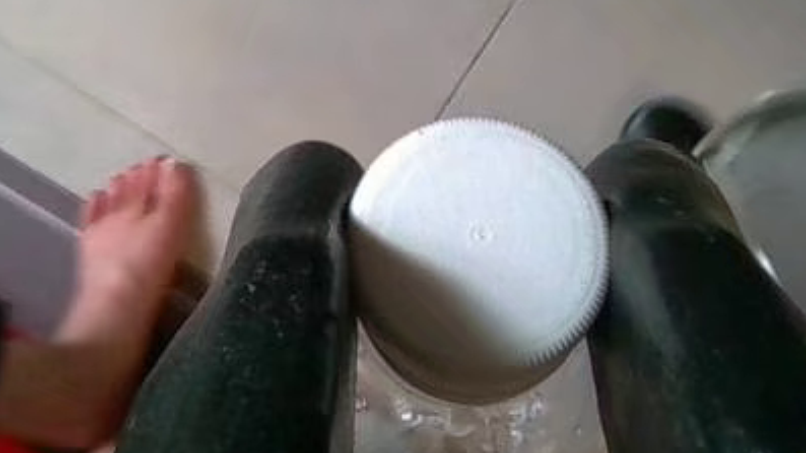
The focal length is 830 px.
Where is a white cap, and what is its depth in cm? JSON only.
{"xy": [480, 256], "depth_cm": 8.0}
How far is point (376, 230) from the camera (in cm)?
8.2
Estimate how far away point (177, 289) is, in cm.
72.0
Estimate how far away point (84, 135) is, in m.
0.691
